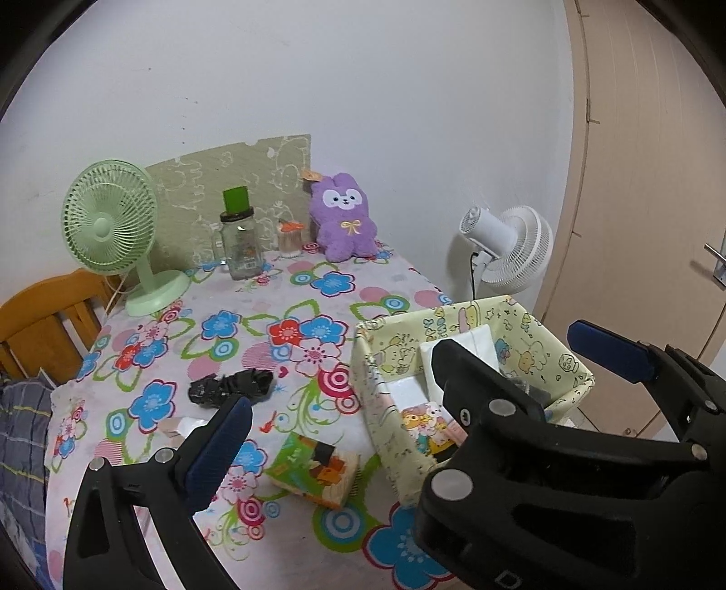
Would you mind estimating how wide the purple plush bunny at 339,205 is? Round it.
5 in

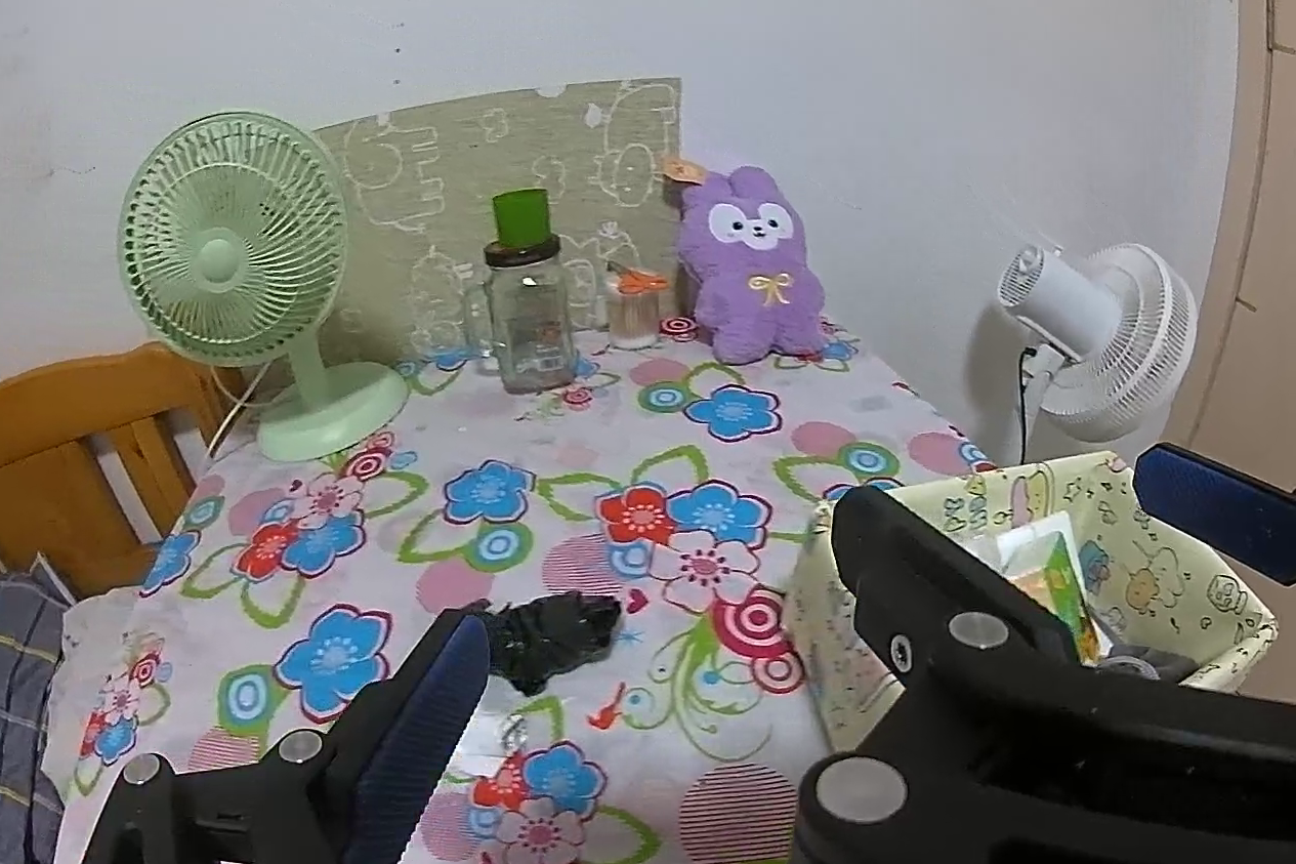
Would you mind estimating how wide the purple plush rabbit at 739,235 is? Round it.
5 in

